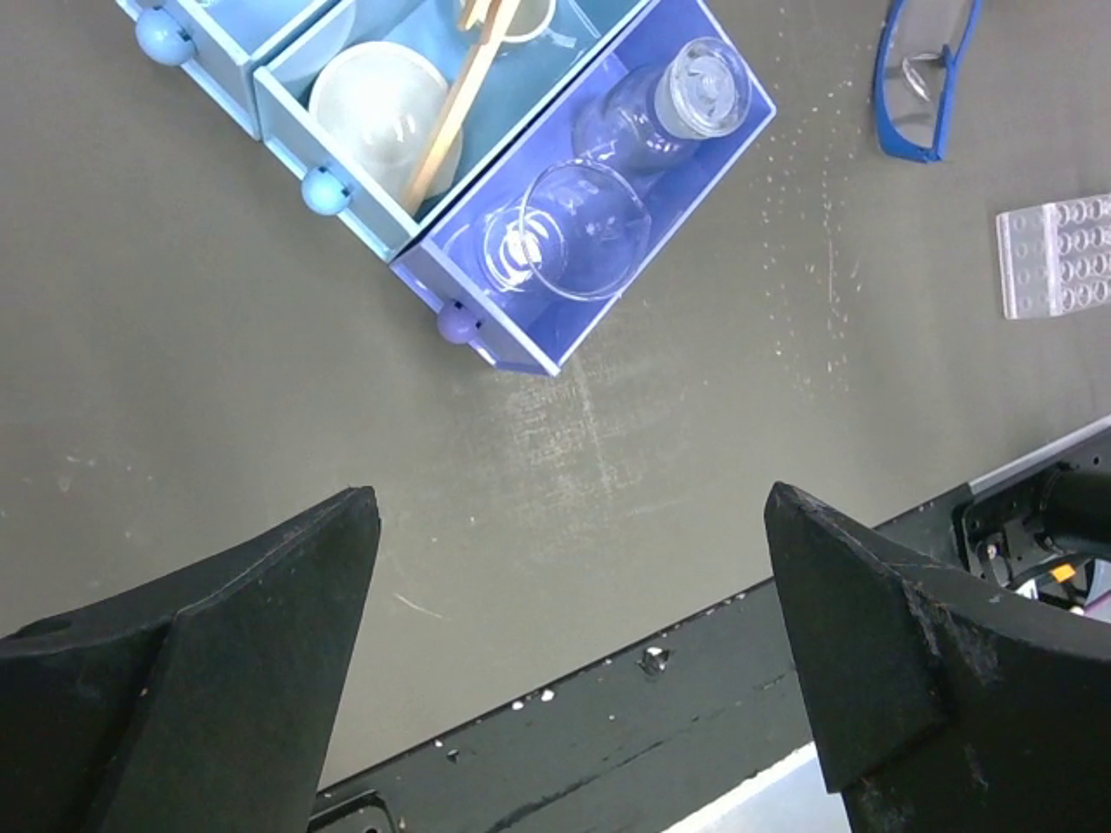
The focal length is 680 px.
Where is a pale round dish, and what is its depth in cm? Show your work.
Position in the image: (379, 94)
Edges: (316, 82), (428, 136)
Size in the image = √((428 - 316)² + (136 - 82)²) = 124 px
Physical size ≈ 4.9 cm
Depth = focal length × physical size / size in the image = 680 × 4.9 / 124 = 26.9 cm
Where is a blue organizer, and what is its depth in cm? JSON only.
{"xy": [530, 347], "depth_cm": 27.1}
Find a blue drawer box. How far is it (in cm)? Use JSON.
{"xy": [530, 73], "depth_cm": 33.5}
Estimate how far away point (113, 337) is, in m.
0.280
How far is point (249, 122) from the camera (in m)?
0.289
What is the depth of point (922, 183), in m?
0.445
